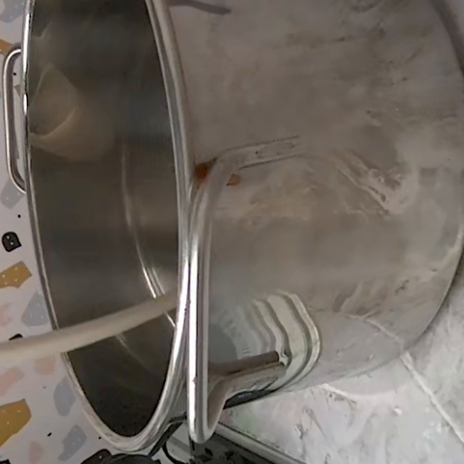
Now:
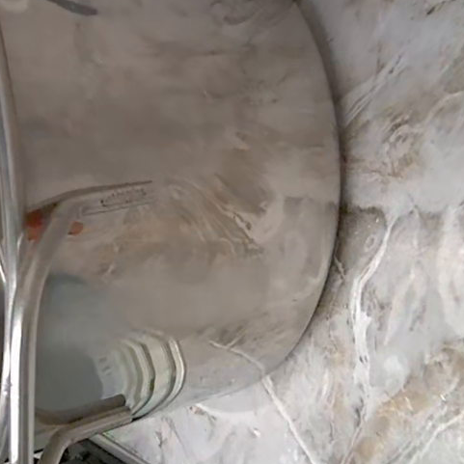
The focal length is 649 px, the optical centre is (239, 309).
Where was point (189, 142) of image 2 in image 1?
[329, 110]
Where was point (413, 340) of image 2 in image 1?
out of view
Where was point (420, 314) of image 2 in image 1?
out of view
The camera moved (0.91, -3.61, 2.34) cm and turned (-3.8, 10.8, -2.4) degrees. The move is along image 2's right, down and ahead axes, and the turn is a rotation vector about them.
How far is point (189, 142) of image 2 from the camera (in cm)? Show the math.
Match in image 1: (329, 110)
Lens distortion: small, but non-square pixels can throw off triangulation
Depth ≈ 24.3 cm
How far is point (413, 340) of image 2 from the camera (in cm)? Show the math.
Match in image 1: out of view, so can't triangulate
Depth ≈ 29.6 cm
